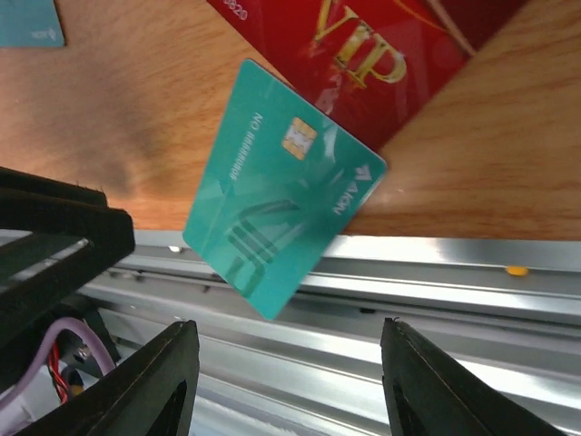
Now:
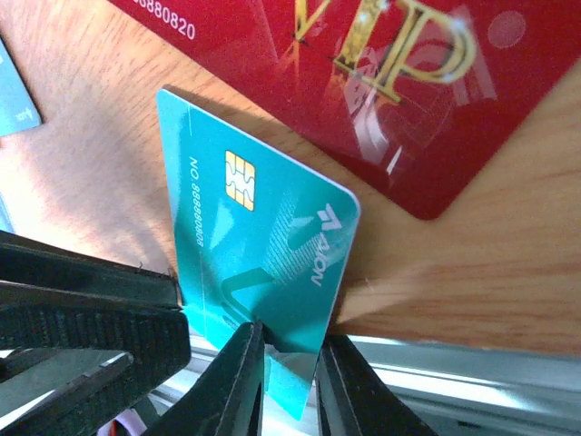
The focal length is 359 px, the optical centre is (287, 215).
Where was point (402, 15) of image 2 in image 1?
[374, 44]
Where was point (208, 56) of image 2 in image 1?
[252, 34]
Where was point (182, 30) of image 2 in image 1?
[236, 12]
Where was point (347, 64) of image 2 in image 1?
[341, 61]
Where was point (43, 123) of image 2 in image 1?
[65, 45]
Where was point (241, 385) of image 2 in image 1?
on the gripper
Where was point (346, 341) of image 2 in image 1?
on the gripper
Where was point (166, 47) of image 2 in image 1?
[219, 19]
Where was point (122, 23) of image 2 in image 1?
out of view
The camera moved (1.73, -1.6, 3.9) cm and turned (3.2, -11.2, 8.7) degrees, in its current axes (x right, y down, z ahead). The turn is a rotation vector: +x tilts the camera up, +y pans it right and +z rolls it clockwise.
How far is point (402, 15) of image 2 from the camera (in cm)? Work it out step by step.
Same point in image 1: (374, 44)
Lens distortion: small
Corrected for the turn = (374, 44) rotated by (-3.2, 11.2, -8.7) degrees = (422, 41)
Disparity in y = 41 - 15 = 26 px
Pixels from centre = 41 - 215 = -174 px
Depth = (focal length * move down - pixels from centre * move ahead) / disparity = (359 * (-1.6) - (-174) * 3.9) / 26 = (-574.4 - (-678.6)) / 26 = 104.2 / 26 = 4.0 cm
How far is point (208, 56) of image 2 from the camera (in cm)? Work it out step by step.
Same point in image 1: (252, 34)
Lens distortion: small
Corrected for the turn = (252, 34) rotated by (-3.2, 11.2, -8.7) degrees = (297, 61)
Disparity in x = 297 - 208 = 89 px
Pixels from centre = 297 - 287 = 10 px
Depth = (focal length * move right - pixels from centre * move ahead) / disparity = (359 * 1.73 - 10 * 3.9) / 89 = (621.07 - 39) / 89 = 582.07 / 89 = 6.5 cm
